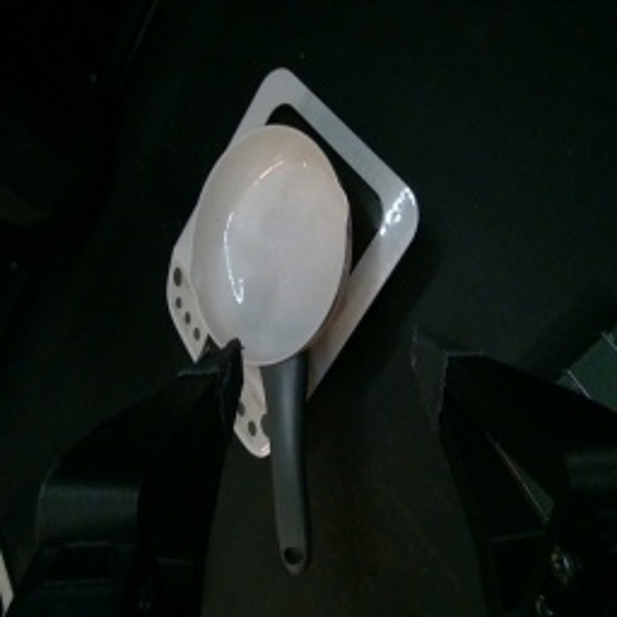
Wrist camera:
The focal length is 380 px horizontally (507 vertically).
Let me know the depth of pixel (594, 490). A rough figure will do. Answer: 70mm
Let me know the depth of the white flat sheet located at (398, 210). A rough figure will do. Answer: 243mm
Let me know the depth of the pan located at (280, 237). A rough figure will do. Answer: 253mm
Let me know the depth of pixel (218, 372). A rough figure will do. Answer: 117mm
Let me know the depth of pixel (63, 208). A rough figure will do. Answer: 405mm
